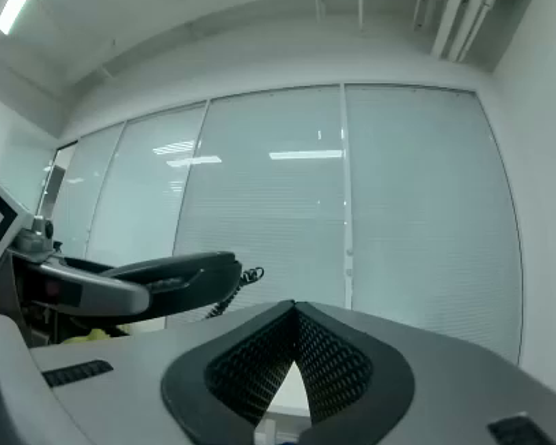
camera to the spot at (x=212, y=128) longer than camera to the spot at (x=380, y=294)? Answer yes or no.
yes
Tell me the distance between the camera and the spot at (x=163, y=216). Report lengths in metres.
1.31 meters
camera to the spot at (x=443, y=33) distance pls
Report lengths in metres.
0.94 meters
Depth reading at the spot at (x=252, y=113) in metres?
1.35 meters
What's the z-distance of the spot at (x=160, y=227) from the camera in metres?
1.30 meters
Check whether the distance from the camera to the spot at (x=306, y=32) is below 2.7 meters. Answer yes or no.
yes
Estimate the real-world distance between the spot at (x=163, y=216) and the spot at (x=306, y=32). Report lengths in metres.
2.04 meters
